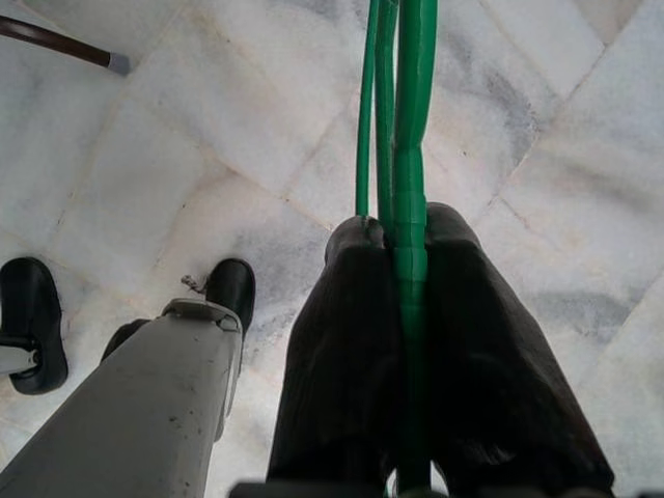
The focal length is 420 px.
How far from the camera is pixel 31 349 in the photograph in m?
0.56

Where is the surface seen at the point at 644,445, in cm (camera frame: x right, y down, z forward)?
(55.4, 36.4, 74.6)

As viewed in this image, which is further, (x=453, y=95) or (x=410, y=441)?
(x=453, y=95)

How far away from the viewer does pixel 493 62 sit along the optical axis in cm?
64.9

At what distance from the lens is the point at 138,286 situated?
60.8 centimetres

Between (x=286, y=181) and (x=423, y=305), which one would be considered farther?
(x=286, y=181)

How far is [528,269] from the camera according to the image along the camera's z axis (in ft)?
2.23

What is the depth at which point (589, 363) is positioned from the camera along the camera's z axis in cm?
71.3

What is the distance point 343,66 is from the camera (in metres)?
0.62

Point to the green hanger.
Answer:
(398, 135)

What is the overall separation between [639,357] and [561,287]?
0.649 ft

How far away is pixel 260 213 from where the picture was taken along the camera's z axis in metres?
0.62

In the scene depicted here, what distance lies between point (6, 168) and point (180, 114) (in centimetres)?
24.6

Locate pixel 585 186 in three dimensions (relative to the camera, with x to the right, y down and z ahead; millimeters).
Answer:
(412, -90, 685)

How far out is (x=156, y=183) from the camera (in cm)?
60.2

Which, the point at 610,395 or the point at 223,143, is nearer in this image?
the point at 223,143

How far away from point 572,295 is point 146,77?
0.74 meters

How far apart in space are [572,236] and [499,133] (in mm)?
210
